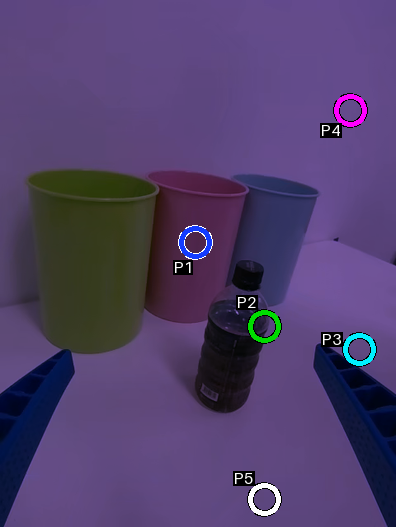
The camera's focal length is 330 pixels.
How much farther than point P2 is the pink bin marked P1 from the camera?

13.2 centimeters

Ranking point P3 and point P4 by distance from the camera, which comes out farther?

Point P4

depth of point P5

30.0 centimeters

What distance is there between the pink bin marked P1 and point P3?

33.2 centimeters

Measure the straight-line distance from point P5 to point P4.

85.9 centimeters

